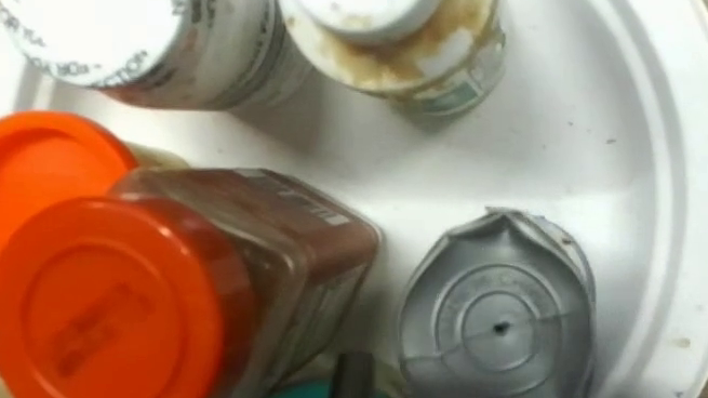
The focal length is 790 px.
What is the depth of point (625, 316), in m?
0.213
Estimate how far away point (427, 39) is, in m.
0.144
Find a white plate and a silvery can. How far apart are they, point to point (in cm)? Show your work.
White plate: pixel (601, 144), depth ≈ 21.5 cm
Silvery can: pixel (495, 328), depth ≈ 15.6 cm
Gap across the image ≈ 5.8 cm
Depth gap = 21.5 - 15.6 = 5.9 cm
Total distance = √(gap across the image² + depth gap²) = √(5.8² + 5.9²) = 8.3 cm
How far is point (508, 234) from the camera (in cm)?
15.9
